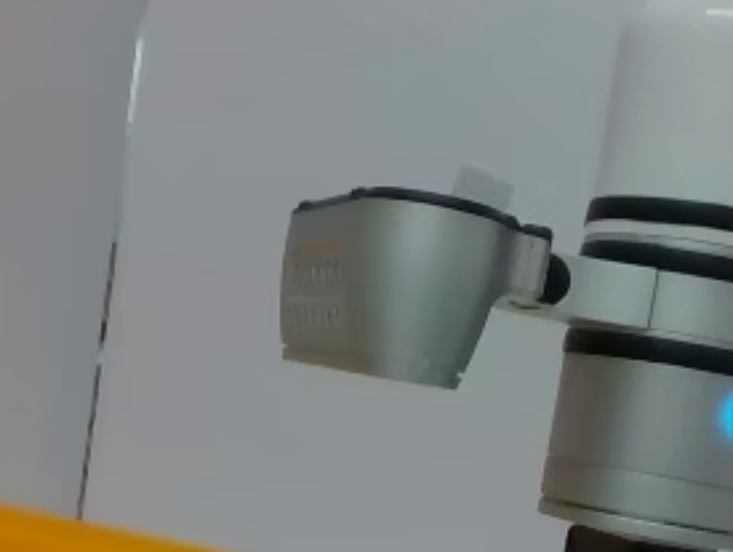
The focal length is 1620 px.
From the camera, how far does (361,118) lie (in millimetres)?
843

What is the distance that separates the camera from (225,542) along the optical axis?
0.859 metres

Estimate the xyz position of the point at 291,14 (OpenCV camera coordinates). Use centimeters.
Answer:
(-3.9, -13.6, 85.1)

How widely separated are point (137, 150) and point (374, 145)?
130mm

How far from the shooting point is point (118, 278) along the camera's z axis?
2.864 ft

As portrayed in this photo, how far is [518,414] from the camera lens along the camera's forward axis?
0.823m

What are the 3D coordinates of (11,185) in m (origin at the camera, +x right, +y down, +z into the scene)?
(-0.168, -0.043, 0.774)

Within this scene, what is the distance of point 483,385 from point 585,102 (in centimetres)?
15.1

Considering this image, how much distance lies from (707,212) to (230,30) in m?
0.474

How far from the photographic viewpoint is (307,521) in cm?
84.9

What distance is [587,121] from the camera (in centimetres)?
81.7

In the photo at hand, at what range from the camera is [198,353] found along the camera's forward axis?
33.98 inches

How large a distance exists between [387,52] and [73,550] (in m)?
0.384

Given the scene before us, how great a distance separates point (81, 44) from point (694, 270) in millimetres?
470

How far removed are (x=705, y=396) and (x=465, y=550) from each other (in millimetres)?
424

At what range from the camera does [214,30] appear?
86.0cm

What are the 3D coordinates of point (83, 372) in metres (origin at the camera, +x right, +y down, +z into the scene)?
(-0.151, 0.052, 0.869)

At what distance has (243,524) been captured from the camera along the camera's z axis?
2.810ft
